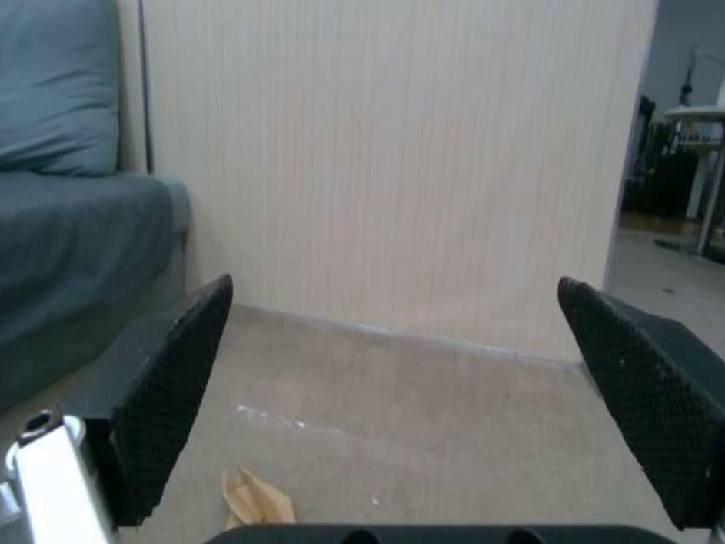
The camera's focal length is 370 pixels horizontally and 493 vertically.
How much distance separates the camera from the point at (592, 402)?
37.9 inches
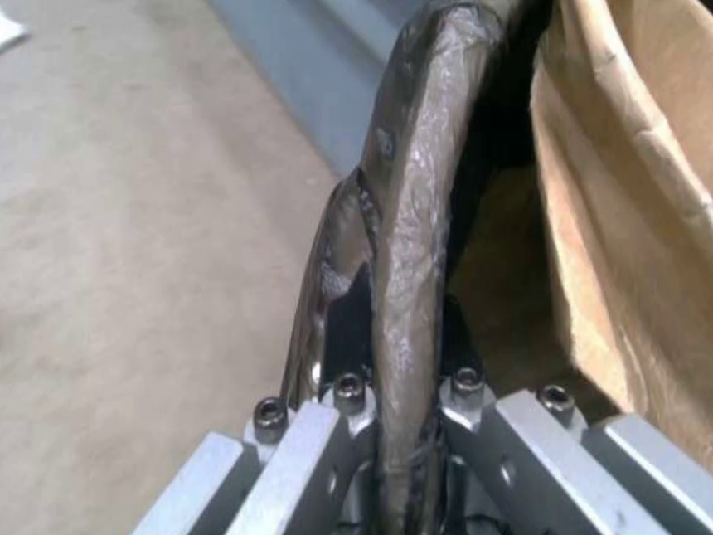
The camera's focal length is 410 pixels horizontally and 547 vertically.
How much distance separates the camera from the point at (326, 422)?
3.5 inches
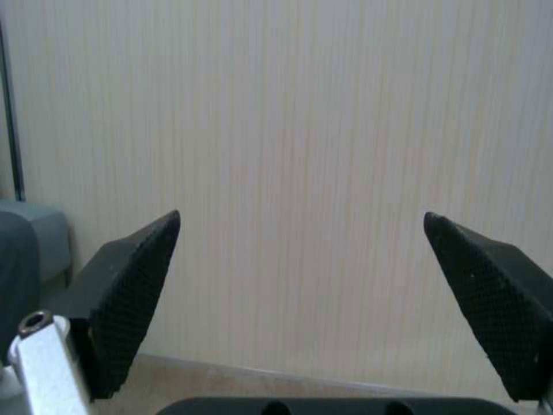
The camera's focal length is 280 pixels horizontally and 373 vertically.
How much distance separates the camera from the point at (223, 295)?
25.0 inches
